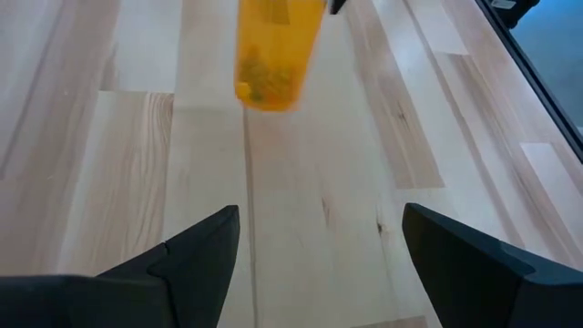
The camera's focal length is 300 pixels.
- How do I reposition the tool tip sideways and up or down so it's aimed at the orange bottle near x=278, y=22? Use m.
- left 0.017 m and up 0.071 m
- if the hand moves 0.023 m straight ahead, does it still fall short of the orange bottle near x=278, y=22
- yes
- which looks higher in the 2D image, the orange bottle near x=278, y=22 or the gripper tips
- the orange bottle near x=278, y=22
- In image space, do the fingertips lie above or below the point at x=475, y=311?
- above
